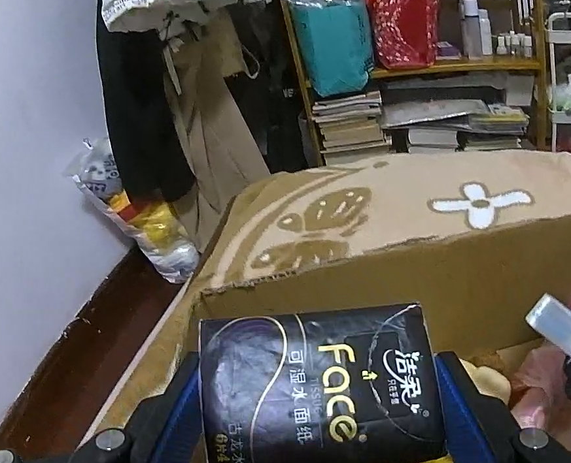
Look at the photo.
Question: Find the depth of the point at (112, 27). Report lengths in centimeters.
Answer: about 67.4 cm

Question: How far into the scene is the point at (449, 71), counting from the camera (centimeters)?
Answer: about 100.1 cm

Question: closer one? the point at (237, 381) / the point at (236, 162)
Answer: the point at (237, 381)

